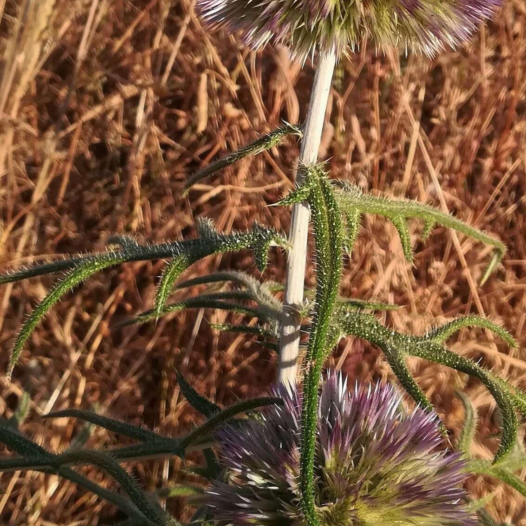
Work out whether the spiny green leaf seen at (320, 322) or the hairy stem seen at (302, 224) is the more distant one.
The hairy stem.
